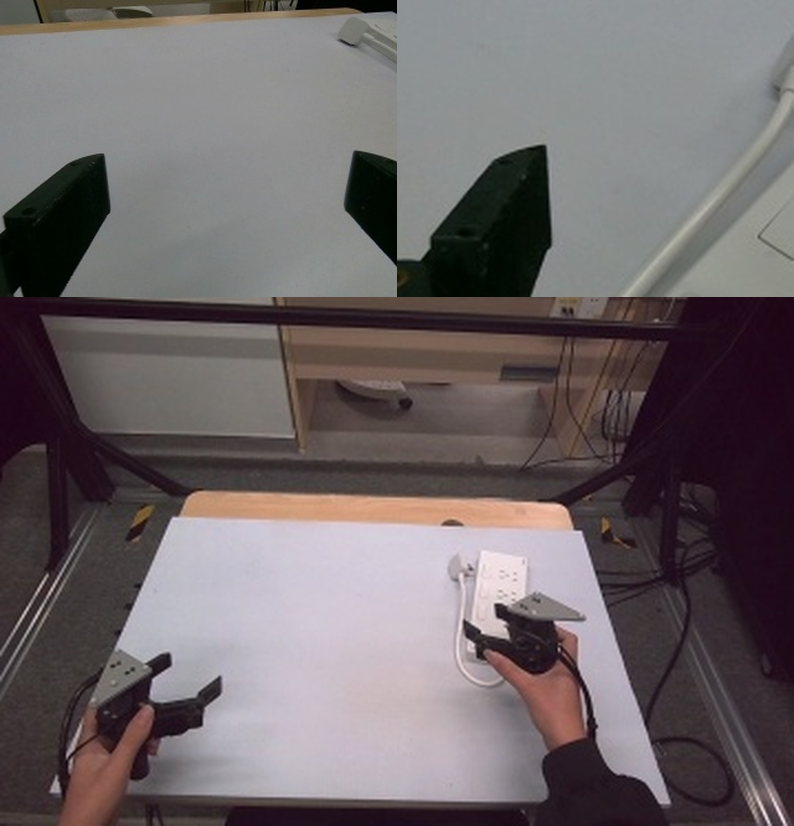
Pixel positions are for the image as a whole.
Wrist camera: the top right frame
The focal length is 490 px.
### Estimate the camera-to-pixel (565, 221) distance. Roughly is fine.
20 centimetres

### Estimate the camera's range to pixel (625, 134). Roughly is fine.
23 centimetres

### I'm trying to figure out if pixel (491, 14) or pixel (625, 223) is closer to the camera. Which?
pixel (625, 223)

